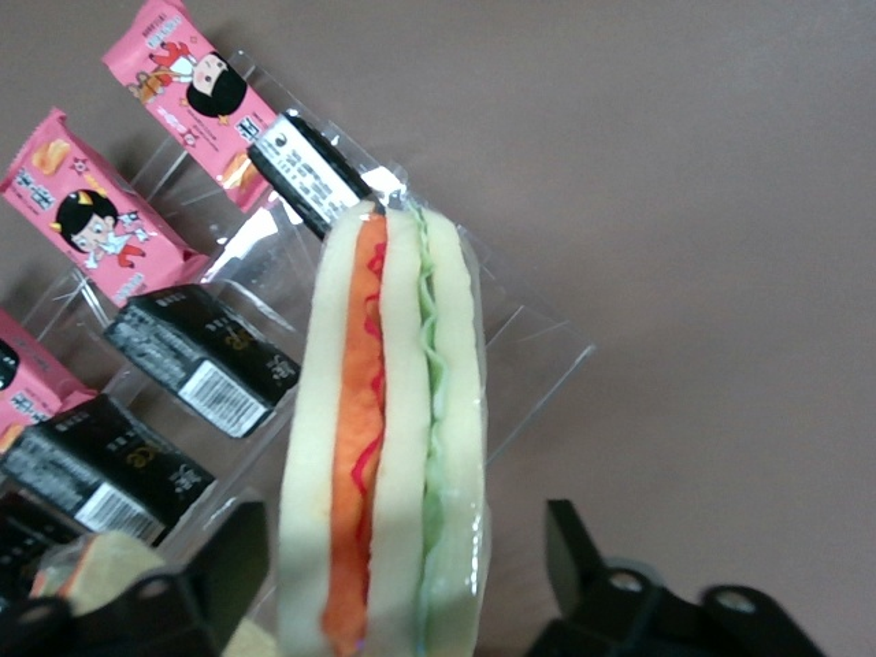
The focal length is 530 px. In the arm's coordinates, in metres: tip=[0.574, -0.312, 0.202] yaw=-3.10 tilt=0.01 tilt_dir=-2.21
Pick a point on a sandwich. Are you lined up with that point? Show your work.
Sandwich: pixel (385, 530)
Going straight down, the gripper lands at: (410, 510)
Error right in the picture ≈ -0.005 m
Error up in the picture ≈ 0.008 m (measured in the arm's xy plane; from this camera angle, the point appears below the landing spot)
Picture right, in the arm's axes = (cos(yaw), sin(yaw)) = (cos(-3.10), sin(-3.10)) = (-0.999, -0.042)
Picture up, in the arm's axes = (-sin(yaw), cos(yaw)) = (0.042, -0.999)
Move = error right * picture right + error up * picture up = -0.005 * (-0.999, -0.042) + 0.008 * (0.042, -0.999) = (0.005, -0.008) m
Goal = tip + move = (0.574, -0.312) + (0.005, -0.008) = (0.579, -0.320) m
Distance to move = sqrt(0.005^2 + (-0.008)^2) = 0.009 m
Lined up (within 0.02 m)? 0.009 < 0.02, so yes
